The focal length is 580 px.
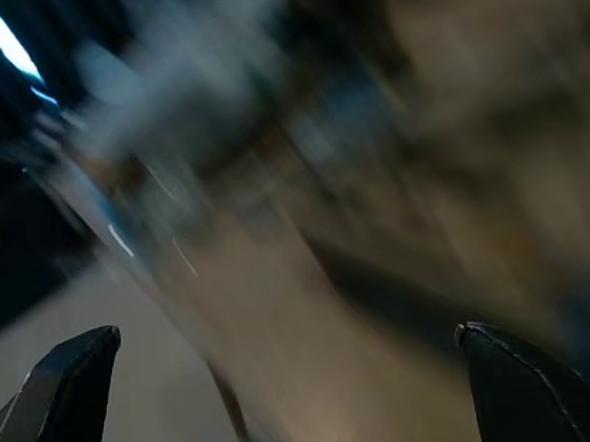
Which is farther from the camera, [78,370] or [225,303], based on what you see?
[225,303]

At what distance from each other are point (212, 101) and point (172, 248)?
0.445ft

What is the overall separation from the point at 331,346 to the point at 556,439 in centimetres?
18.9

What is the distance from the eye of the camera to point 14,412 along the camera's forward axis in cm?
7.1

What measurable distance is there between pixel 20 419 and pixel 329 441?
0.16 metres

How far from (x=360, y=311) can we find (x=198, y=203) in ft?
0.73

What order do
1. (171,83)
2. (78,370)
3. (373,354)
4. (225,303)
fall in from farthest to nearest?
(171,83) > (225,303) > (373,354) > (78,370)

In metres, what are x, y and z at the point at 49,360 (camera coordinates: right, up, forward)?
(-0.037, -0.021, 0.083)

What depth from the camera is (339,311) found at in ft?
0.92

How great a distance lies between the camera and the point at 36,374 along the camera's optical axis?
80 millimetres

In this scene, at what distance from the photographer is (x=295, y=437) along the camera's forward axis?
224 mm

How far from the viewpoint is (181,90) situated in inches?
19.54

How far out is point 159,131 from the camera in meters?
0.51

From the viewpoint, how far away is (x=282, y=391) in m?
0.25

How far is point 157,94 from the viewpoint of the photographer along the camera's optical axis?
0.50 metres

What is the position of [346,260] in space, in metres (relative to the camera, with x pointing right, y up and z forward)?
(0.027, -0.022, 0.312)

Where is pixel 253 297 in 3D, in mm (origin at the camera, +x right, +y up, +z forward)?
(-24, -45, 333)

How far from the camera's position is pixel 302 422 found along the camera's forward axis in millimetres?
230

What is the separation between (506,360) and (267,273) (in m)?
0.26

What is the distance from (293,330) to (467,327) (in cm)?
18.4

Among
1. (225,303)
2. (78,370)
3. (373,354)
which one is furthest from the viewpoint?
(225,303)

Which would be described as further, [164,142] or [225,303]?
[164,142]
